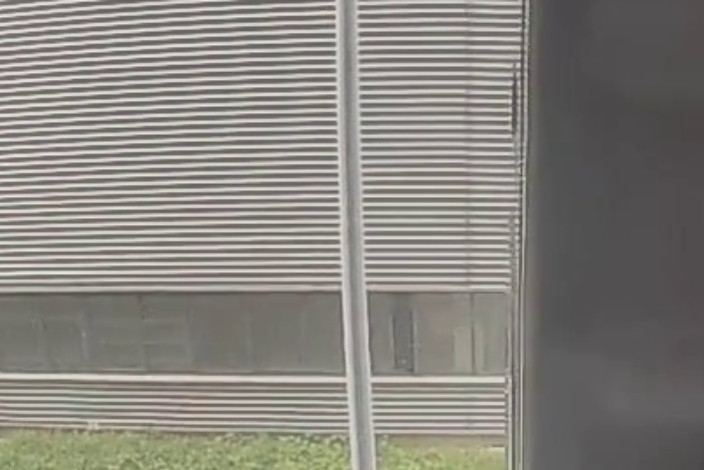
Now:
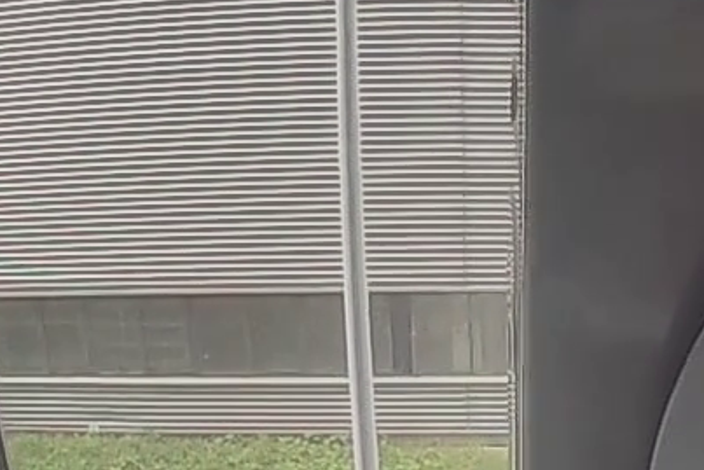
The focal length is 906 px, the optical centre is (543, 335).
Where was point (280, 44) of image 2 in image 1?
[278, 38]
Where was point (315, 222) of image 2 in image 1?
[313, 219]
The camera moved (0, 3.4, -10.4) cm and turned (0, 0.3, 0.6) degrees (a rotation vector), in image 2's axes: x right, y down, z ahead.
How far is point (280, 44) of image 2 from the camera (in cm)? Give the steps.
Match in image 1: (278, 38)
Lens distortion: too large to triangulate
Estimated depth ~ 98.3 cm
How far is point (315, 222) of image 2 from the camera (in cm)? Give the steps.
Match in image 1: (313, 219)
Lens distortion: small
Corrected for the turn = (313, 219) rotated by (0, -0.3, -0.6) degrees = (307, 221)
Disparity in x = 307 - 315 = -8 px, too small to triangulate
Estimated depth ~ 105.0 cm
